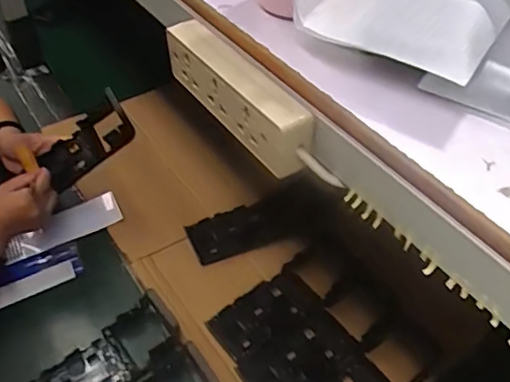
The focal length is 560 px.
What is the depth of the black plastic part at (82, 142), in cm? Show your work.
Opposite edges: (40, 166), (121, 104)
Physical span ≈ 15.4 cm
Apparent span = sqrt((121 - 40)^2 + (166 - 104)^2) = 102 px
Distance from the camera = focal length * physical span / apparent span = 560 * 15.4 / 102 = 84.5 cm
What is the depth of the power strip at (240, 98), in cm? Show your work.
Opposite edges: (166, 31), (302, 164)
Physical span ≈ 15.5 cm
Apparent span = sqrt((302 - 166)^2 + (164 - 31)^2) = 190 px
Distance from the camera = focal length * physical span / apparent span = 560 * 15.5 / 190 = 45.7 cm
